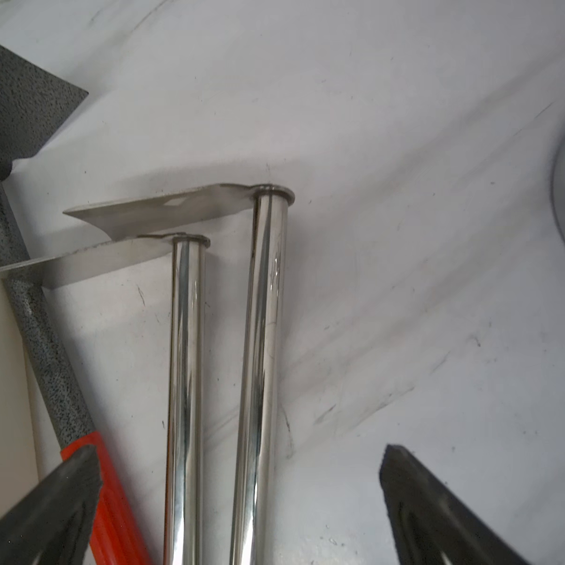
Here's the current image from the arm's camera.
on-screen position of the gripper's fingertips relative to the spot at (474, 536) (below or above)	above
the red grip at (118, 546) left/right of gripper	left
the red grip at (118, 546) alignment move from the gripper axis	left by 0.076 m; down by 0.128 m
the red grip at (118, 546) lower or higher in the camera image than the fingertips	lower
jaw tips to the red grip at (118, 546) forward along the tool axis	0.040 m
